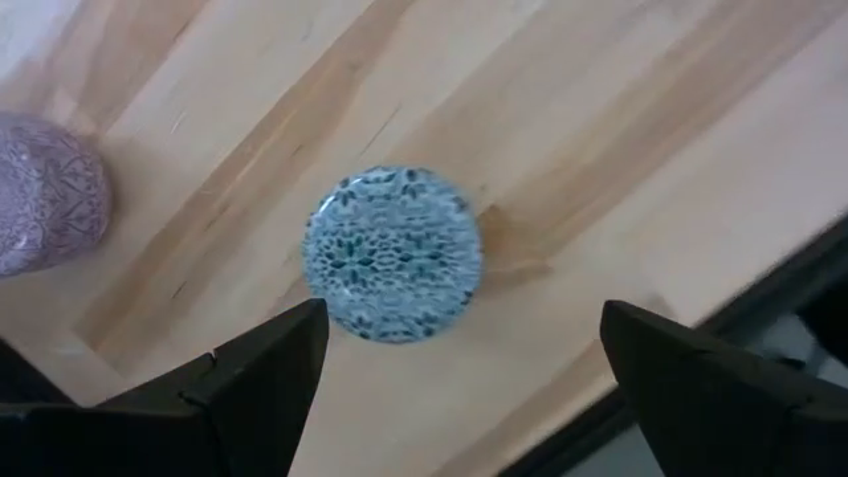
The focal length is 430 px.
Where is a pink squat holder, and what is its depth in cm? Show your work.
Pixel: (48, 192)
Endpoints: (56, 123), (56, 264)
Size in the image = 264 - 123 = 141 px
Actual size ~ 5.6 cm
Depth = focal length * actual size / size in the image = 430 * 5.6 / 141 = 17.1 cm
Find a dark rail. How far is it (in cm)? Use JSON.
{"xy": [742, 305], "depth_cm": 18.6}
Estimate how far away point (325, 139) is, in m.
0.176
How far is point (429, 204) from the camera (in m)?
0.145
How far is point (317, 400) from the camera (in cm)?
20.1
